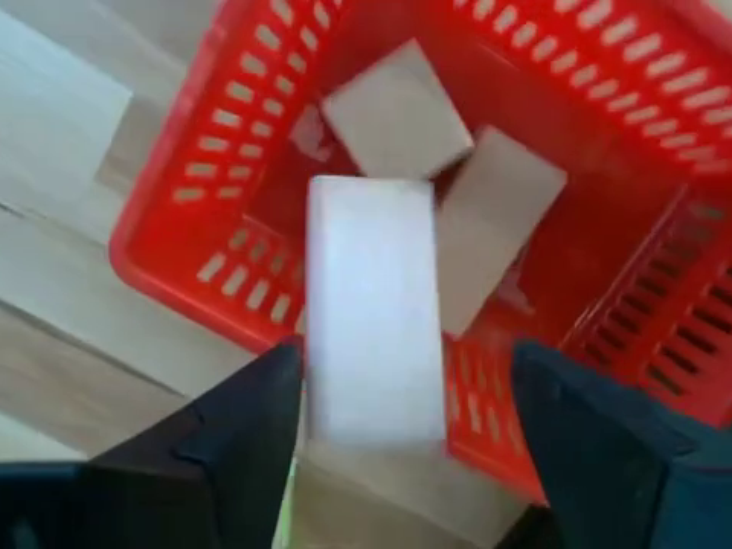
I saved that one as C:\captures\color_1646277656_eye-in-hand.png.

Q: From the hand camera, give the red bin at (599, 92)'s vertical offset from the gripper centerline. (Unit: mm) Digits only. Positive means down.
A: -55
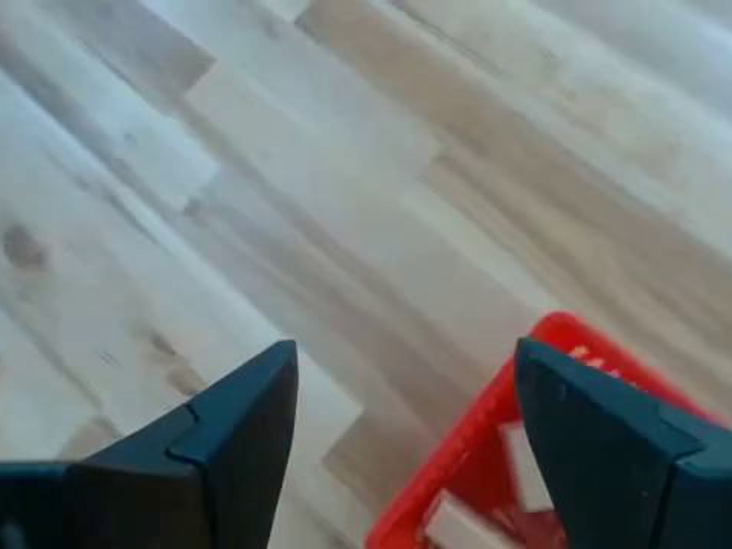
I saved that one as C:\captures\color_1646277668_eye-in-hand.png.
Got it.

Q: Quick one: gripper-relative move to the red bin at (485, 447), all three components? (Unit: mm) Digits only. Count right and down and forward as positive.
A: [35, 73, 60]
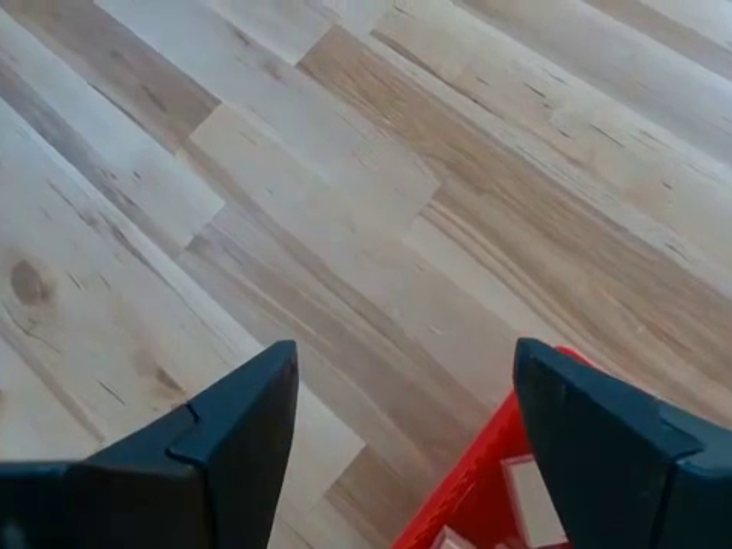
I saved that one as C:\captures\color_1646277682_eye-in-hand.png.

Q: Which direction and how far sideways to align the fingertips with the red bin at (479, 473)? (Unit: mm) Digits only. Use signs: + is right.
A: 34
